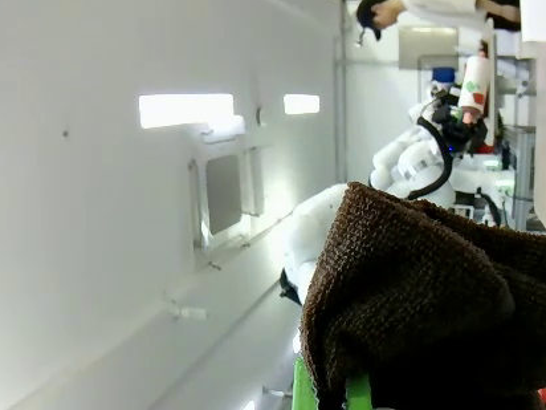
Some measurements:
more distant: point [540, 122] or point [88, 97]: Point [88, 97]
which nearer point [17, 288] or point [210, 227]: Point [17, 288]
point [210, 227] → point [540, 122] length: 2.60 meters
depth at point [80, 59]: 2.19 meters
